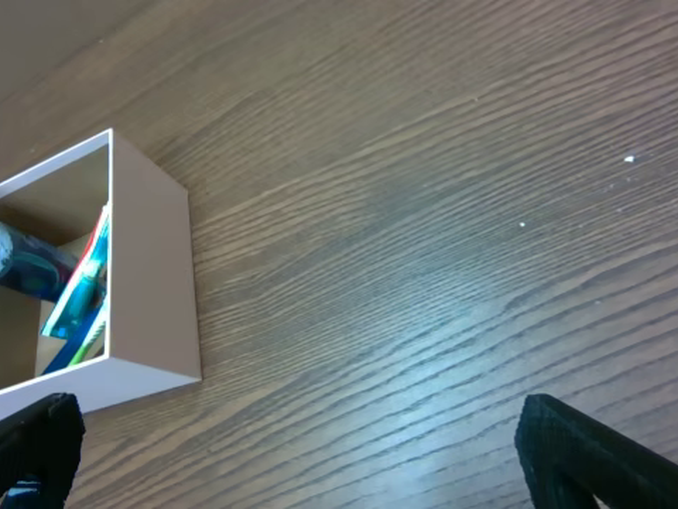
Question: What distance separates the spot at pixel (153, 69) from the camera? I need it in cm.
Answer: 52.7 cm

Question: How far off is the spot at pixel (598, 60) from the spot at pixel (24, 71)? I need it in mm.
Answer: 688 mm

